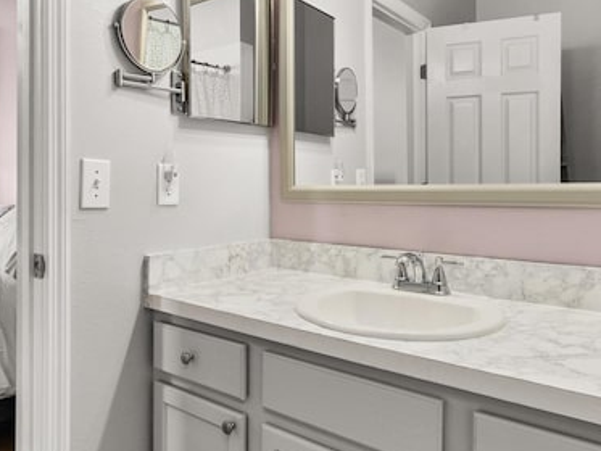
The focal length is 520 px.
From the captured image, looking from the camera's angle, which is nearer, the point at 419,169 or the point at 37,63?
the point at 37,63

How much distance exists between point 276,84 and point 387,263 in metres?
0.68

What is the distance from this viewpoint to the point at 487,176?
1347 mm

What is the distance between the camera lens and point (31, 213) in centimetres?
117

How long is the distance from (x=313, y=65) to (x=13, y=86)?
245cm

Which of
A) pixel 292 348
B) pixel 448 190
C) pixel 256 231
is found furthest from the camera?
pixel 256 231

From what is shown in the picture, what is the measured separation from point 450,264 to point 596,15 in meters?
0.66

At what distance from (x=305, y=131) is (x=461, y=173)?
19.9 inches

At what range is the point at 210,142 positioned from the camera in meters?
1.50

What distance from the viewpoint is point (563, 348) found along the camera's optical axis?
3.10 ft

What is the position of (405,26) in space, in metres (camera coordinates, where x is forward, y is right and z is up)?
(1.46, 0.29, 0.56)

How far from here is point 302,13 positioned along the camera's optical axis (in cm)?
163

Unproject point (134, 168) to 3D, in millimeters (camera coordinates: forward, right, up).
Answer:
(1283, -420, 145)

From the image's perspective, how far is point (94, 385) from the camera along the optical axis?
1237mm

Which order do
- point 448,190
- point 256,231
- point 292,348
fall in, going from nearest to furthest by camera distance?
point 292,348
point 448,190
point 256,231

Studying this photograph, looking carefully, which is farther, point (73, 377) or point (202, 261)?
point (202, 261)

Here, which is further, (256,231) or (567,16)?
(256,231)

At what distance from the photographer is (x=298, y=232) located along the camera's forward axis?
5.57 ft

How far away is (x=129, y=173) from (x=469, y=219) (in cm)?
88

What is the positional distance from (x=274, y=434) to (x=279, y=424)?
2cm

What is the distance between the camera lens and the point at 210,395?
1.22m

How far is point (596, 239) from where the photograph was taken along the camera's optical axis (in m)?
1.21

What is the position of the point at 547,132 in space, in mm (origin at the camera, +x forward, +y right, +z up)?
(1262, 578, 221)
